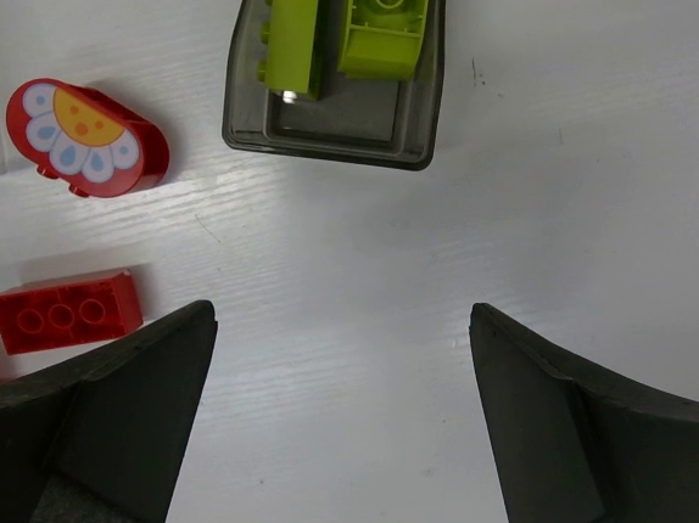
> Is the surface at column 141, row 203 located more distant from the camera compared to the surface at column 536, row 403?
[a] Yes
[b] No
[a] Yes
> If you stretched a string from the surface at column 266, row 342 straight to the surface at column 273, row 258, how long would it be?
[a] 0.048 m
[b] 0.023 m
[a] 0.048 m
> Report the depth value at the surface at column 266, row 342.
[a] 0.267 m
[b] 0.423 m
[a] 0.267 m
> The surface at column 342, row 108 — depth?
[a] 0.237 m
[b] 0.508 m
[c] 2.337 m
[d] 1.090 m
[a] 0.237 m
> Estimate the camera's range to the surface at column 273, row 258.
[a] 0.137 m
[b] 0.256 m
[b] 0.256 m
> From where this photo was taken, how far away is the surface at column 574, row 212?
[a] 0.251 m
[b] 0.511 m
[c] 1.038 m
[a] 0.251 m
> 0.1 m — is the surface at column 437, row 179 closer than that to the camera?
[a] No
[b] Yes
[a] No
